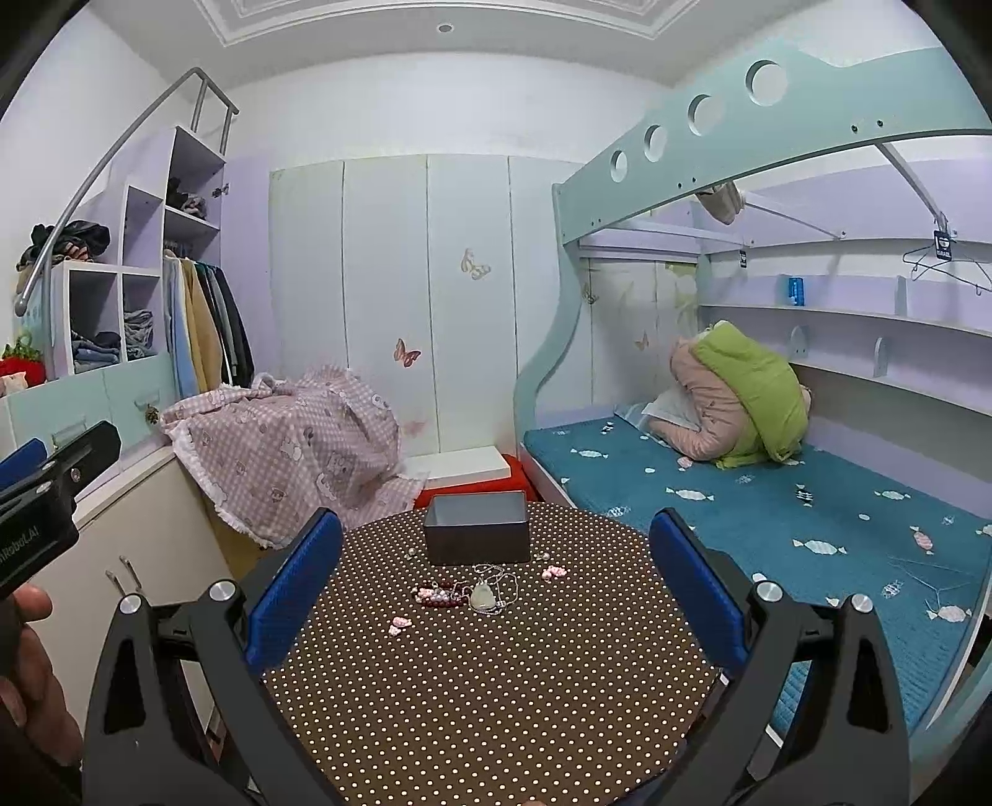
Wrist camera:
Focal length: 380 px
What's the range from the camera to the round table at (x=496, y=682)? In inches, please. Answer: It's roughly 11.8 inches from the lens.
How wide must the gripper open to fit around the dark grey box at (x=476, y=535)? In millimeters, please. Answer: Somewhere near 140 millimeters.
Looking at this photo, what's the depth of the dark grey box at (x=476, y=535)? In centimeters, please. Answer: Approximately 48.8 centimeters.
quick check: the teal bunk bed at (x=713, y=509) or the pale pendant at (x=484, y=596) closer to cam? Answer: The pale pendant is nearer.
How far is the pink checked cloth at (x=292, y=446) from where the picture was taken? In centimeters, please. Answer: Estimated at 94.6 centimeters.
